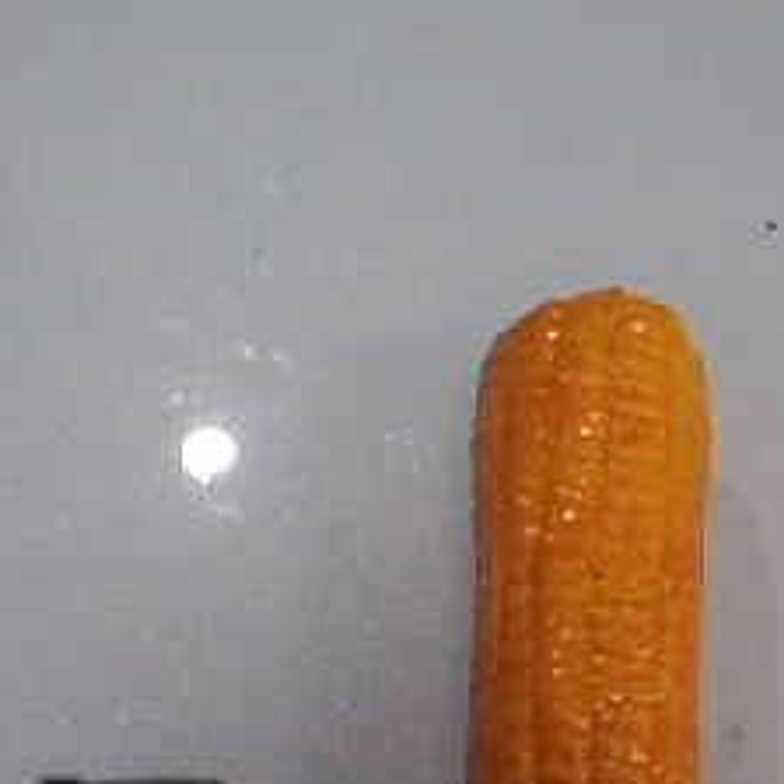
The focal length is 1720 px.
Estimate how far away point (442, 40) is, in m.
0.409
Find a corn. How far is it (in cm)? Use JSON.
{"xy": [593, 435], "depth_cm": 28.8}
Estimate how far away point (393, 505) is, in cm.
34.5
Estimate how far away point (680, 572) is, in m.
0.286
